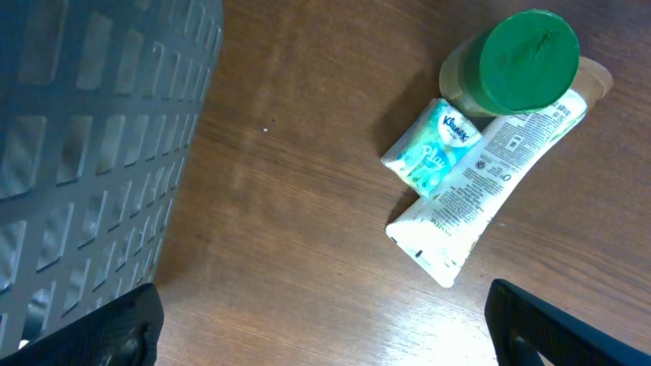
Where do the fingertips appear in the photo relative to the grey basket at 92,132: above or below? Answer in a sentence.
The fingertips appear below the grey basket at 92,132 in the photo.
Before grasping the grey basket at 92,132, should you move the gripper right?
nope
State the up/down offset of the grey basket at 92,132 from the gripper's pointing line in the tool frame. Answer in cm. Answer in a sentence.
Aligning the fingers with the grey basket at 92,132, as seen in the wrist camera, takes a vertical move of 3.4 centimeters up.
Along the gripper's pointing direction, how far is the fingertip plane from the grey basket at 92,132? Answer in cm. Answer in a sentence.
Measured along the approach axis, the fingertips are short of the grey basket at 92,132 by 5.1 centimeters.
